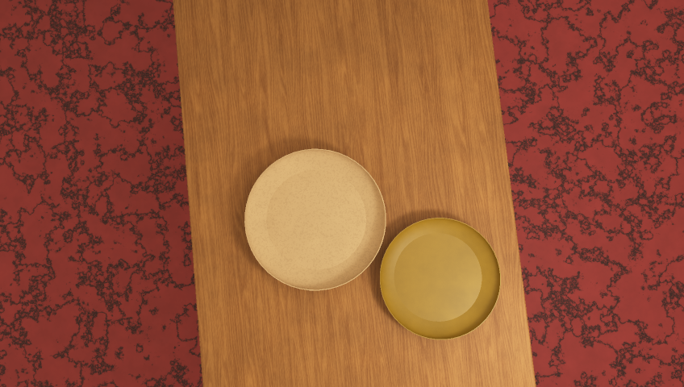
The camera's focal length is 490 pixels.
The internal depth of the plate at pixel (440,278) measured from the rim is 21 mm.
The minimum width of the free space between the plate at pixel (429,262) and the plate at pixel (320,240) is 12 mm.
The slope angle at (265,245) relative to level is 23°.
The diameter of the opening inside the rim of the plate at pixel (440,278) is 198 mm.
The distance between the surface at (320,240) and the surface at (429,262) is 189 mm.
